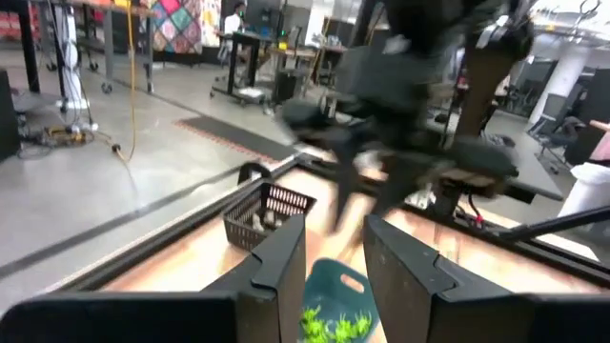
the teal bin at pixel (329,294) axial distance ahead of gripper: 235 millimetres.
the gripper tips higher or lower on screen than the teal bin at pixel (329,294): Higher.
